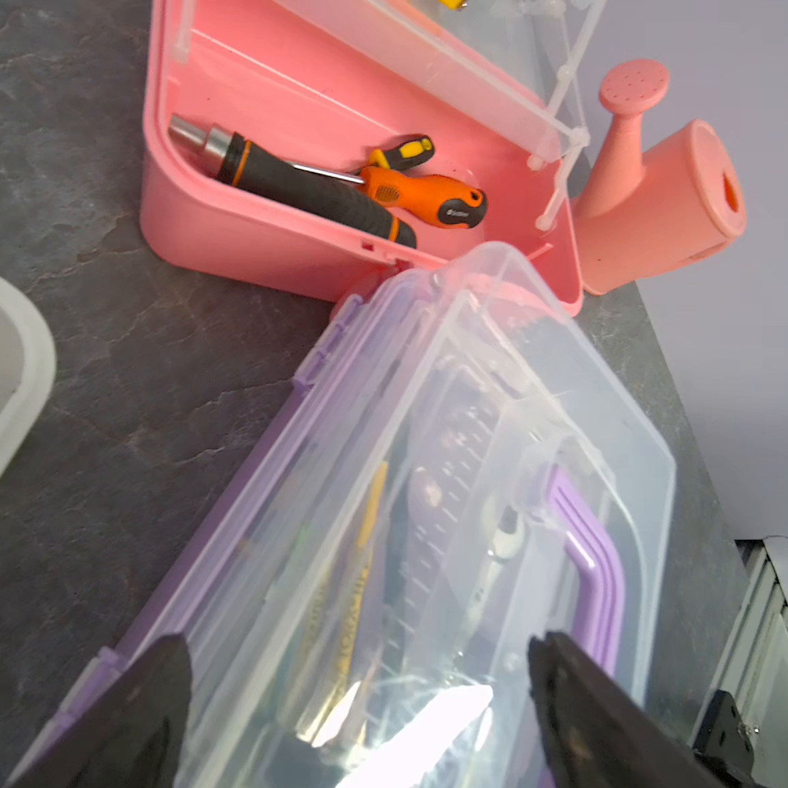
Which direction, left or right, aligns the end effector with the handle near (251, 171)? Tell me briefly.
My answer: left.

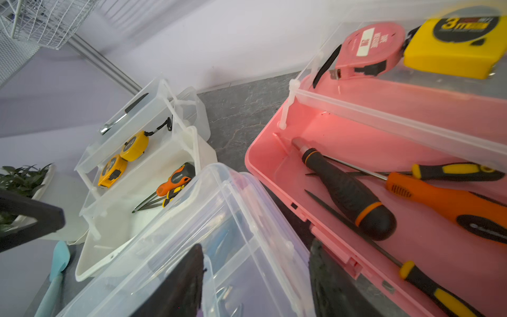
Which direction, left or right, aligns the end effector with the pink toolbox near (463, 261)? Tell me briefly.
My answer: right.

